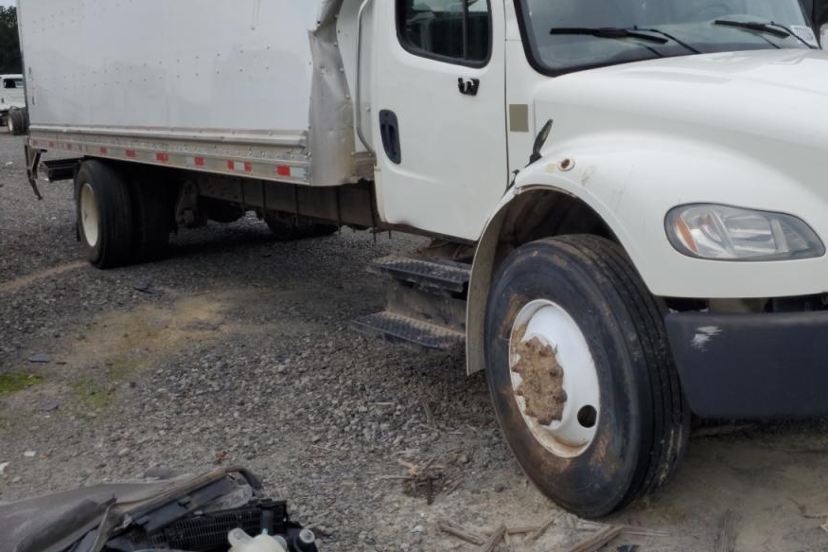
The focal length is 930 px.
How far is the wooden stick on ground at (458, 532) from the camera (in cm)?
345.1
